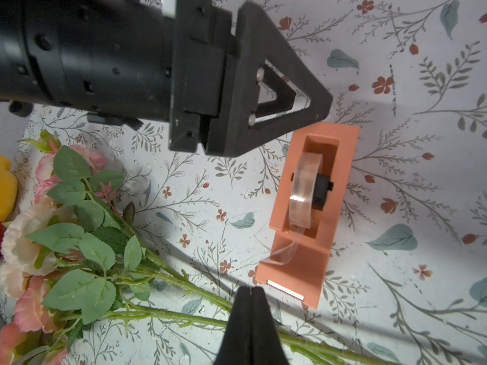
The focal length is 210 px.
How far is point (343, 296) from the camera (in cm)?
17.2
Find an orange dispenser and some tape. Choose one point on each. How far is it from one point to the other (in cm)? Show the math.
Orange dispenser: at (328, 139), depth ~ 14.4 cm
Tape: at (307, 170), depth ~ 13.0 cm
Offset across the image ~ 2.7 cm
Depth offset = 14.4 - 13.0 = 1.4 cm
Total distance = sqrt(offset across the image**2 + depth offset**2) = sqrt(2.7**2 + 1.4**2) = 3.0 cm
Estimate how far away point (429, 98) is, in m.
0.172
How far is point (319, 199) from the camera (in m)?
0.135
